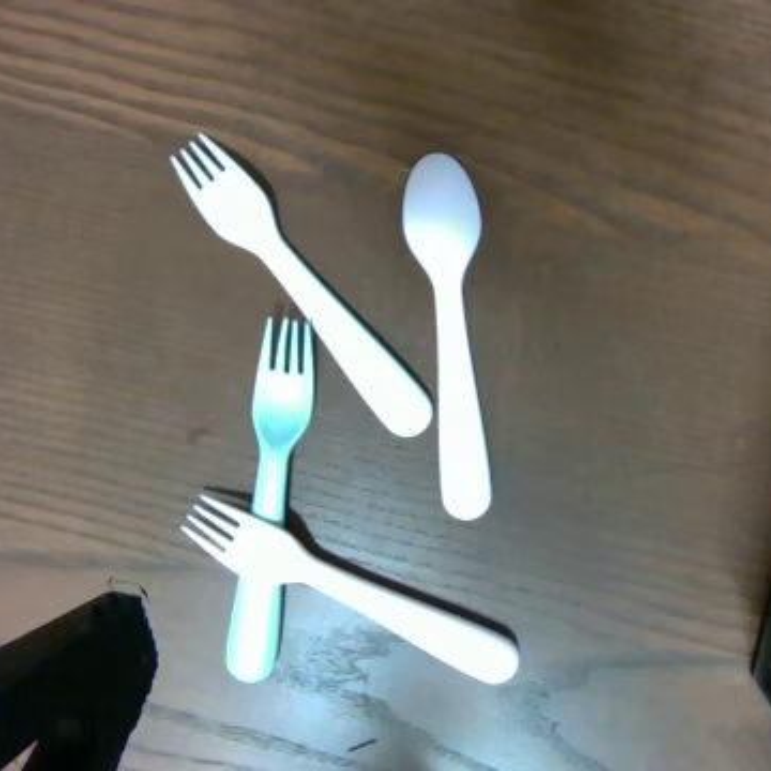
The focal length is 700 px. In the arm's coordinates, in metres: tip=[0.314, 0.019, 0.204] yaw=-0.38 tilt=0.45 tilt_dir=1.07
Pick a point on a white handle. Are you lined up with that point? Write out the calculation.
White handle: at (448, 635)
Where the gripper would land: (436, 457)
Gap right in the image ~ 0.006 m
Gap up in the image ~ -0.079 m
Image right, in the arm's axes = (cos(yaw), sin(yaw)) = (cos(-0.38), sin(-0.38)) = (0.929, -0.371)
Image up, in the arm's axes = (-sin(yaw), cos(yaw)) = (0.371, 0.929)
Move = gap right * image right + gap up * image up = 0.006 * (0.929, -0.371) + (-0.079) * (0.371, 0.929) = (-0.024, -0.076) m
Target = tip + move = (0.314, 0.019) + (-0.024, -0.076) = (0.290, -0.057) m
Length of the move = sqrt((-0.024)**2 + (-0.076)**2) = 0.080 m
Lined up (within 0.02 m)? 0.080 >= 0.02, so no
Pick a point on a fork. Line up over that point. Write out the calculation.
Fork: at (258, 549)
Where the gripper would land: (436, 457)
Gap right in the image ~ -0.077 m
Gap up in the image ~ -0.039 m
Image right, in the arm's axes = (cos(yaw), sin(yaw)) = (cos(-0.38), sin(-0.38)) = (0.929, -0.371)
Image up, in the arm's axes = (-sin(yaw), cos(yaw)) = (0.371, 0.929)
Move = gap right * image right + gap up * image up = -0.077 * (0.929, -0.371) + (-0.039) * (0.371, 0.929) = (-0.086, -0.008) m
Target = tip + move = (0.314, 0.019) + (-0.086, -0.008) = (0.228, 0.011) m
Length of the move = sqrt((-0.086)**2 + (-0.008)**2) = 0.086 m
Already lined up (within 0.02 m)? 0.086 >= 0.02, so no
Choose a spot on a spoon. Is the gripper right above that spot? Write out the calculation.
Spoon: at (440, 193)
Where the gripper would land: (436, 457)
Gap right in the image ~ 0.000 m
Gap up in the image ~ 0.115 m
Image right, in the arm's axes = (cos(yaw), sin(yaw)) = (cos(-0.38), sin(-0.38)) = (0.929, -0.371)
Image up, in the arm's axes = (-sin(yaw), cos(yaw)) = (0.371, 0.929)
Move = gap right * image right + gap up * image up = 0.000 * (0.929, -0.371) + 0.115 * (0.371, 0.929) = (0.043, 0.107) m
Target = tip + move = (0.314, 0.019) + (0.043, 0.107) = (0.357, 0.126) m
Length of the move = sqrt(0.043**2 + 0.107**2) = 0.115 m
Lined up (within 0.02 m)? 0.115 >= 0.02, so no
